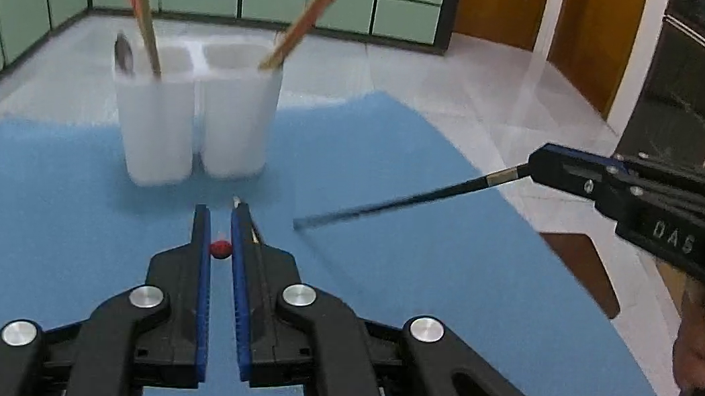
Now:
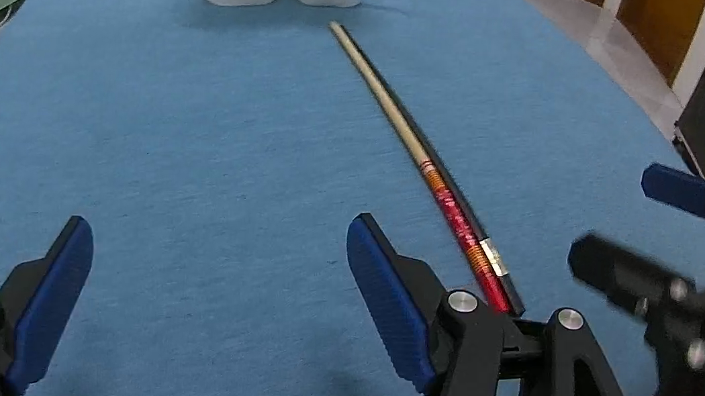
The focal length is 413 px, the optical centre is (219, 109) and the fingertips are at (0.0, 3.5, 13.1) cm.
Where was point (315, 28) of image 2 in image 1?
[223, 204]
